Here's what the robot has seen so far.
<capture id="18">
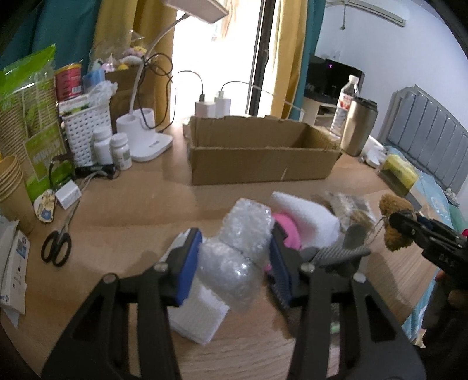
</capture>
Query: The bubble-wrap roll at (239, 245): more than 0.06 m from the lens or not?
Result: yes
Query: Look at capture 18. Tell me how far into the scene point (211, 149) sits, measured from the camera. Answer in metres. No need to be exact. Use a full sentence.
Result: Along the camera's viewing axis, point (211, 149) is 0.22 m out.
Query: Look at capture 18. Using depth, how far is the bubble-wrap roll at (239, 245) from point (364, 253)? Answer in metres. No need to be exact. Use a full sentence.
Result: The distance separating the bubble-wrap roll at (239, 245) and point (364, 253) is roughly 0.15 m.
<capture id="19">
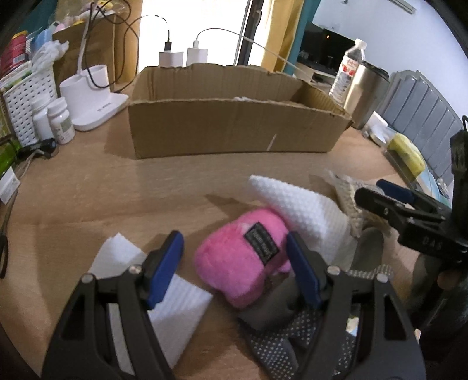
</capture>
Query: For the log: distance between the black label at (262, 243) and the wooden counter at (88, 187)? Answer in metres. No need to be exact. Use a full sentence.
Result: The black label at (262, 243) and the wooden counter at (88, 187) are 0.17 m apart.
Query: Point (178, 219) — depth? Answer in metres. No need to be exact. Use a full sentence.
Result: The distance from the camera to point (178, 219) is 0.14 m.
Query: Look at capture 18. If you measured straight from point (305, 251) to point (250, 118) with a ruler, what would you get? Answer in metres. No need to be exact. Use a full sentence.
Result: The 3D distance between point (305, 251) and point (250, 118) comes to 0.27 m.
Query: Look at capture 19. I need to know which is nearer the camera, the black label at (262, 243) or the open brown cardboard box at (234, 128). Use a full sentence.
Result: Between the black label at (262, 243) and the open brown cardboard box at (234, 128), the lens is nearest to the black label.
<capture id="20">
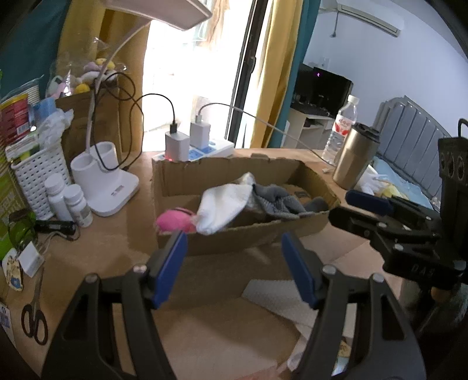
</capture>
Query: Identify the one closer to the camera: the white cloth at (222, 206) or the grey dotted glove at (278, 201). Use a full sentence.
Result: Out of the white cloth at (222, 206) and the grey dotted glove at (278, 201), closest to the camera is the white cloth.
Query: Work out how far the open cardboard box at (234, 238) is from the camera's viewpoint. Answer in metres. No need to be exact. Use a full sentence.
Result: The range from the camera to the open cardboard box at (234, 238) is 0.19 m.
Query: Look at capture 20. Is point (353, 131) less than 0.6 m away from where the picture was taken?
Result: yes
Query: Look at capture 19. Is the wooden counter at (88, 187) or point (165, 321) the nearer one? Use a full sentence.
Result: Looking at the wooden counter at (88, 187) and point (165, 321), what sits nearer the lens is point (165, 321).
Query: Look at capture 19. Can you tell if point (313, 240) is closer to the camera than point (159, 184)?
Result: yes
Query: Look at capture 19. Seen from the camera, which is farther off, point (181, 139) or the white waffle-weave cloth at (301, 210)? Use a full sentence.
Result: Given point (181, 139) and the white waffle-weave cloth at (301, 210), the farther one from the lens is point (181, 139).
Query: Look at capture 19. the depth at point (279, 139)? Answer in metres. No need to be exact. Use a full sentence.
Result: Along the camera's viewing axis, point (279, 139) is 0.19 m out.
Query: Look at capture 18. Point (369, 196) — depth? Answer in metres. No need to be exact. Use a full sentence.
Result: The distance between the camera and point (369, 196) comes out to 0.29 m.
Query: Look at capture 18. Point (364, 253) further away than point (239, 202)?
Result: yes
